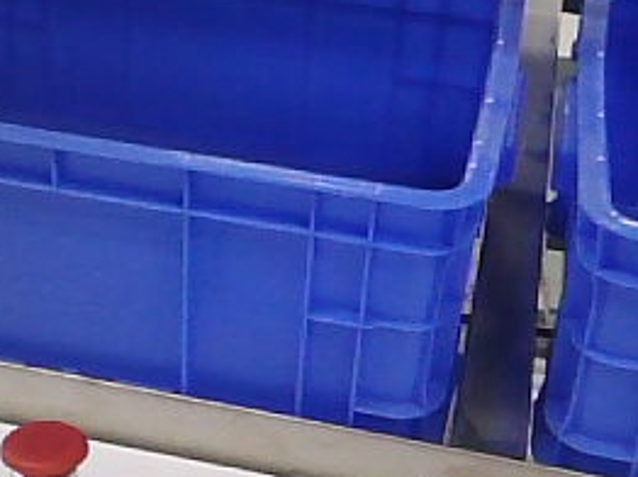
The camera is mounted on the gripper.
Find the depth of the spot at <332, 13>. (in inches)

~32.5 inches

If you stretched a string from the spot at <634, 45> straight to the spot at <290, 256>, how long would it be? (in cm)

~33.8 centimetres

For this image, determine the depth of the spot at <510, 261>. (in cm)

~77.2 centimetres

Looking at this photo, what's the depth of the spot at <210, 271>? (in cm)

~60.0 centimetres

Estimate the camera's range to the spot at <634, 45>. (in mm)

~801 millimetres

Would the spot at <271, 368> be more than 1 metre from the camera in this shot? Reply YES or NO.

NO

